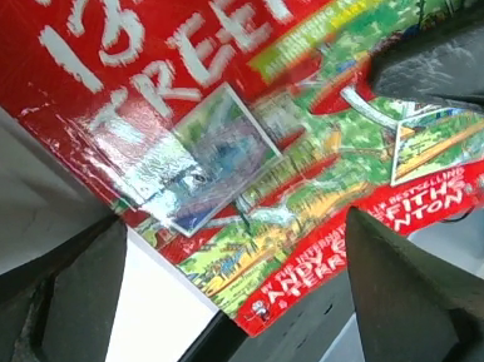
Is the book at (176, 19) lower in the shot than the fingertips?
No
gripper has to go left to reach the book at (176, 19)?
Yes
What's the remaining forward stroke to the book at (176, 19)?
About 1.4 cm
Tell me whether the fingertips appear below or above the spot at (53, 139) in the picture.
Below
